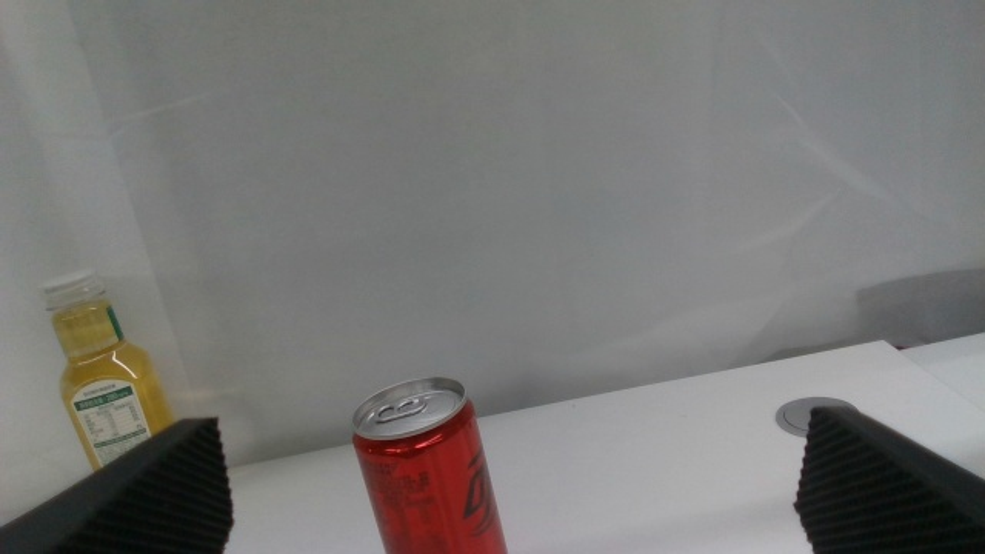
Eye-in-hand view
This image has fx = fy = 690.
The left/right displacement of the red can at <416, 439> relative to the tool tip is 4 centimeters left.
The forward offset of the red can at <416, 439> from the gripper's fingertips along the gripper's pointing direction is 15 centimeters.
